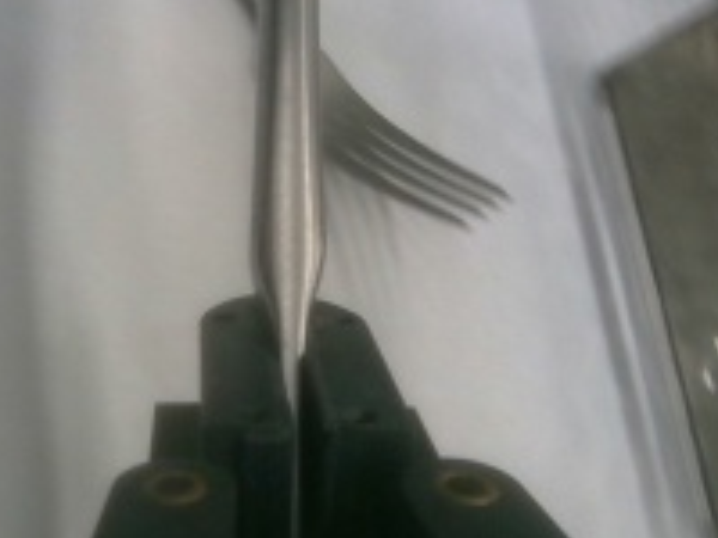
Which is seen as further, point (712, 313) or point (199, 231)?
point (712, 313)

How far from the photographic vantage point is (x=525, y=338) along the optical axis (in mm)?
205

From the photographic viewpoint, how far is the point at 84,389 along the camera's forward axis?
0.131m

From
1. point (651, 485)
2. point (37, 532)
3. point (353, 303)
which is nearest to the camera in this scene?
point (37, 532)

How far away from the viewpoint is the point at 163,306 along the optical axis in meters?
0.145

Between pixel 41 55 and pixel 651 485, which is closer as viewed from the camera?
pixel 41 55

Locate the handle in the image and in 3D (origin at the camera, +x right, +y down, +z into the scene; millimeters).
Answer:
(285, 95), at (-9, -21, 94)

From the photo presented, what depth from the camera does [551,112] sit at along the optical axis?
24.0 centimetres

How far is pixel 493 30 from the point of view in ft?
0.770

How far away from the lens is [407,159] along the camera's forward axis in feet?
0.647

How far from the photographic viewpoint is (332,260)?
174 millimetres

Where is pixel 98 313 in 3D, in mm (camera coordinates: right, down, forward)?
(-47, 8, 137)

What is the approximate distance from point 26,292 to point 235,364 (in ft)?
0.214

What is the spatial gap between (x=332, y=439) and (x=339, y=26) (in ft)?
0.476

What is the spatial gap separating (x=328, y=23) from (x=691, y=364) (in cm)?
13.3

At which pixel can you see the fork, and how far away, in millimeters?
[400, 148], 195 millimeters

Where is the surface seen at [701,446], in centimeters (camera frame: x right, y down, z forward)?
(8.9, 4.8, 22.6)

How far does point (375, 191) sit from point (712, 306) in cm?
10.0

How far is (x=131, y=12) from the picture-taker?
16.1cm
